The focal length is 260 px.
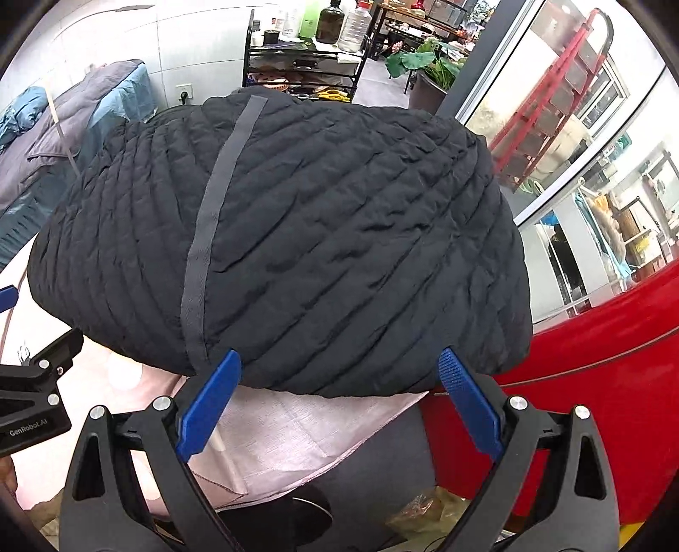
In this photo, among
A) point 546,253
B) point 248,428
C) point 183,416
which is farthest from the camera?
point 546,253

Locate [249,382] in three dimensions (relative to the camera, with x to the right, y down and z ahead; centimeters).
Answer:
(-7.1, 8.6, 19.2)

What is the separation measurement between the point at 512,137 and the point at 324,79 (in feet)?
4.78

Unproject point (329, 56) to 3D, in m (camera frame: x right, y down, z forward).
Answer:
(-0.026, -0.719, 0.630)

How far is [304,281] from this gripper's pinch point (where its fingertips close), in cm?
7.0

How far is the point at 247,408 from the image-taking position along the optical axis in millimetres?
360

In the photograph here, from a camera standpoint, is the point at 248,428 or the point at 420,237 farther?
the point at 248,428

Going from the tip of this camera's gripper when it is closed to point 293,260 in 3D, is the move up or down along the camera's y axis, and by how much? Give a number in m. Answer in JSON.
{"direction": "up", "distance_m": 0.048}

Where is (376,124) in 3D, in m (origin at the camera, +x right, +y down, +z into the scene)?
(0.039, -0.152, 0.228)

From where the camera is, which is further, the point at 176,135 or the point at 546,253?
the point at 546,253

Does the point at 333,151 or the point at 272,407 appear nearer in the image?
the point at 333,151

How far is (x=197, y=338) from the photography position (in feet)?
0.58

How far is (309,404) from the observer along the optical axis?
0.38 meters

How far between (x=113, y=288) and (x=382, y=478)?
1.40m

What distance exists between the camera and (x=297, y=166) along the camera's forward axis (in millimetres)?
203

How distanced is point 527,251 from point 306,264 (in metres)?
1.47

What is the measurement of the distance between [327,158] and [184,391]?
201mm

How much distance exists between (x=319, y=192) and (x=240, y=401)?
1.118 feet

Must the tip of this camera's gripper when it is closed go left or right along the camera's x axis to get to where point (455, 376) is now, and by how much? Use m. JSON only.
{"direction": "right", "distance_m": 0.047}

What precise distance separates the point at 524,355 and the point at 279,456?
1.229 feet

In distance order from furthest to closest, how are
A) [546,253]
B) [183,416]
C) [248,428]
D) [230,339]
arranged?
1. [546,253]
2. [248,428]
3. [230,339]
4. [183,416]

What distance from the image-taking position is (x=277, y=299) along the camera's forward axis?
183 mm

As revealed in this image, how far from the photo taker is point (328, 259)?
0.624 feet

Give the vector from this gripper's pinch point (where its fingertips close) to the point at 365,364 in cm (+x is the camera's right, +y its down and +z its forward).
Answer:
(2.0, 2.9, 6.0)

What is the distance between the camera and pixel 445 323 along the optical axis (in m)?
0.20

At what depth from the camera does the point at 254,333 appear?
179 millimetres

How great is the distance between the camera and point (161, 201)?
0.19 metres
